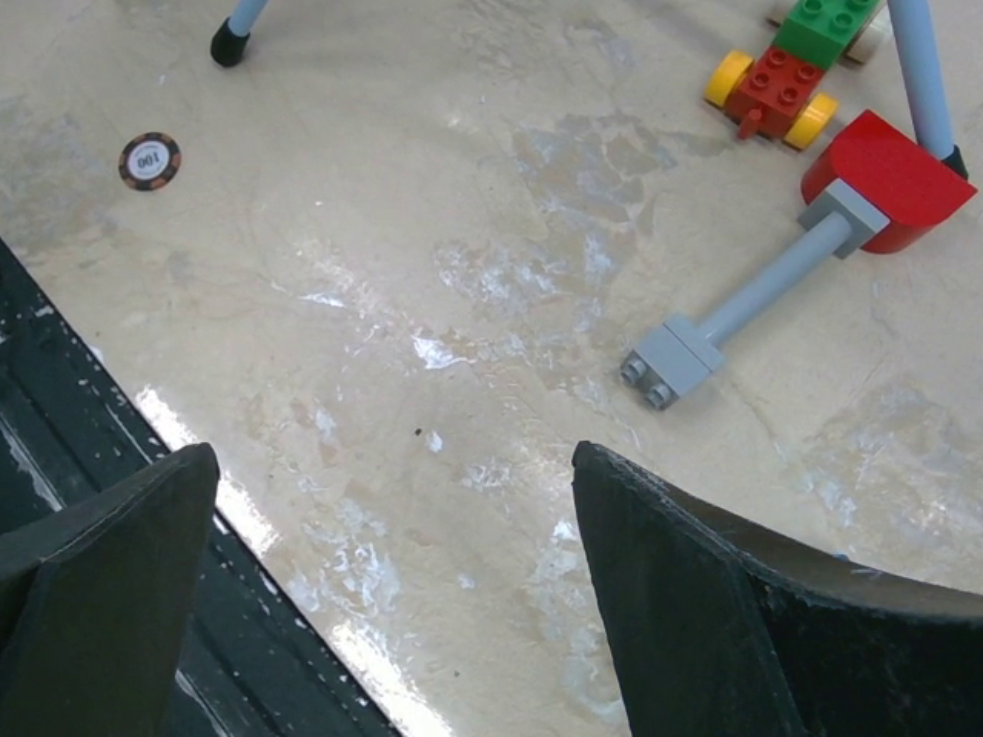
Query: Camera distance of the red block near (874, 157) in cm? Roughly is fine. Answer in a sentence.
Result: The range from the camera to the red block near (874, 157) is 32 centimeters.
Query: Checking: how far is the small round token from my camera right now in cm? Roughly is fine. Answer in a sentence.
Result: Relative to the camera, the small round token sits at a depth of 41 centimeters.
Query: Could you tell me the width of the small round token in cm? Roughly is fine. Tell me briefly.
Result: Width-wise, the small round token comes in at 4 centimeters.
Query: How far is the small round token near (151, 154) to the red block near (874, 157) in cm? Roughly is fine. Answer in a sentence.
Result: Measured point to point, the small round token near (151, 154) and the red block near (874, 157) are 40 centimeters apart.
